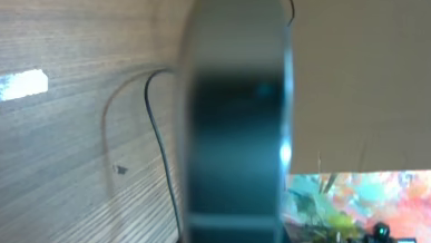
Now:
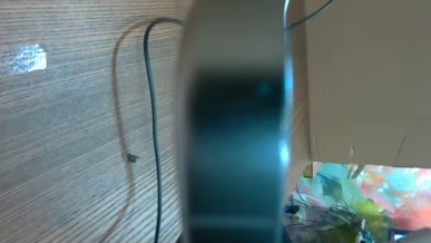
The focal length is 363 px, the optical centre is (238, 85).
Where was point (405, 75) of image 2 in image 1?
[361, 86]
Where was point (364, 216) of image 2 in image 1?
[339, 229]
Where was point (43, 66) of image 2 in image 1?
[46, 88]
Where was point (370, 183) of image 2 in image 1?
[341, 196]
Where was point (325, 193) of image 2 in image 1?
[299, 210]
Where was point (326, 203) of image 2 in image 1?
[301, 220]
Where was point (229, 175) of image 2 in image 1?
on the gripper
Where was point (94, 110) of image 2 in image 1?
[88, 127]
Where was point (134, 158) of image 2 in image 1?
[123, 170]
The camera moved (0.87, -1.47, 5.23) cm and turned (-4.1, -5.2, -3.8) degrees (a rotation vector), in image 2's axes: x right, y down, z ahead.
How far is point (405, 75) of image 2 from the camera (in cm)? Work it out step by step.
Same point in image 1: (361, 86)
Lens distortion: small
Corrected for the turn = (361, 86) rotated by (4.1, 5.2, 3.8) degrees = (400, 69)
Disparity in y = 69 - 75 = -6 px, too small to triangulate
Depth by eye: about 84.7 cm
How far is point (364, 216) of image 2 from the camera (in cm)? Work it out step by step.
Same point in image 1: (339, 229)
Lens distortion: small
Corrected for the turn = (339, 229) rotated by (4.1, 5.2, 3.8) degrees = (363, 211)
Disparity in y = 211 - 216 = -5 px, too small to triangulate
Depth by eye: about 240.1 cm
